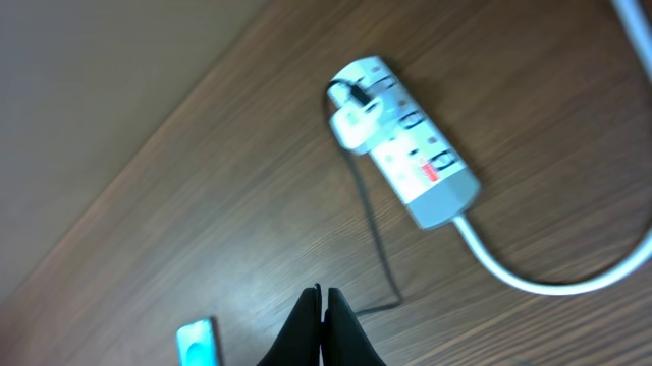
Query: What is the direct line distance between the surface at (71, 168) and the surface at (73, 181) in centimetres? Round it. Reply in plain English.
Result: It comes to 4 cm.
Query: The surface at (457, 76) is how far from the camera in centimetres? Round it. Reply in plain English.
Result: 34 cm.
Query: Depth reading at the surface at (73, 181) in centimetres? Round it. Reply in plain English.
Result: It's roughly 59 cm from the lens.
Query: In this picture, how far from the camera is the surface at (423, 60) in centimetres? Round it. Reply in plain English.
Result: It's 36 cm away.
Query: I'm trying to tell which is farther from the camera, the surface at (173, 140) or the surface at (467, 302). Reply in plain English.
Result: My answer is the surface at (173, 140).
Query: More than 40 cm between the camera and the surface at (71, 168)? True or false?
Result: true
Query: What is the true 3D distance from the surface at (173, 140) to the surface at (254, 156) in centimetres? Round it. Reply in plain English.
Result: The distance is about 19 cm.
